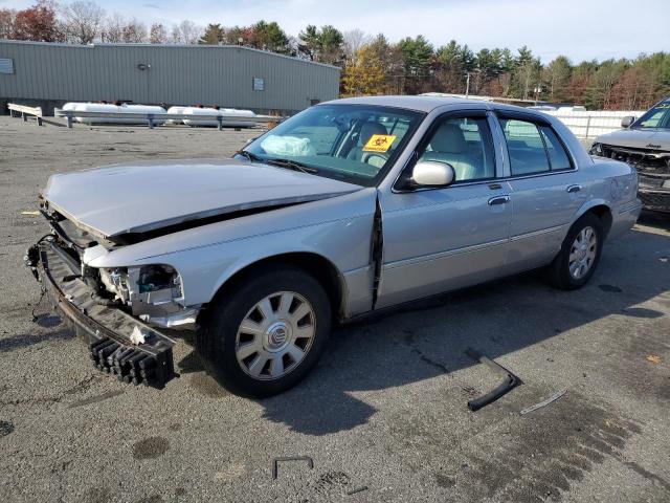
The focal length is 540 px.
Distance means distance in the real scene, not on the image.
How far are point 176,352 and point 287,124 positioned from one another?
2137 mm

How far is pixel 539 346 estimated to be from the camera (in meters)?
4.05

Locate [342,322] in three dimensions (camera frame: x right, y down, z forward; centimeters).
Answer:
(5, 45, 343)

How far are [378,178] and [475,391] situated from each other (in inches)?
57.8

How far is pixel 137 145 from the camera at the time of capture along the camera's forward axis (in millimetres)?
16984

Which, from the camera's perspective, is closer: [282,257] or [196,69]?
[282,257]

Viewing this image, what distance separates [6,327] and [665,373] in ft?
15.1

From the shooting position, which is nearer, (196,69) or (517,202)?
(517,202)

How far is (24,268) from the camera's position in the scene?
490 centimetres

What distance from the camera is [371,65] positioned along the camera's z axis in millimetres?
79562

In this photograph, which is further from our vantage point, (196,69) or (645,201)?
(196,69)

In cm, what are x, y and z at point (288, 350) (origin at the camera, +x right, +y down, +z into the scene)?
(-27, 57, 312)

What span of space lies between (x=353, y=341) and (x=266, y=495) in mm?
1656

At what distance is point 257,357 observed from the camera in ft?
9.84

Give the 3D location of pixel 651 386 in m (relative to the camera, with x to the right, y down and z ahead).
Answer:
(2.10, 0.89, 3.57)

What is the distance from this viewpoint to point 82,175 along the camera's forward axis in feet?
11.7

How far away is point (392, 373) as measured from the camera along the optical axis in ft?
11.4

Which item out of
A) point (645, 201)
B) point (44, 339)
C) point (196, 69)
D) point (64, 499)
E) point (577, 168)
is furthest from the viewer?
point (196, 69)

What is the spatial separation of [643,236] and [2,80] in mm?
36315

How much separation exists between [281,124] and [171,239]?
232cm

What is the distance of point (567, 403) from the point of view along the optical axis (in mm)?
3273

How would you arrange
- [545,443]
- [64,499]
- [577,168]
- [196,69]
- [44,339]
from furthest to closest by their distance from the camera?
[196,69] > [577,168] > [44,339] > [545,443] > [64,499]

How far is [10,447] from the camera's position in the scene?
257 centimetres
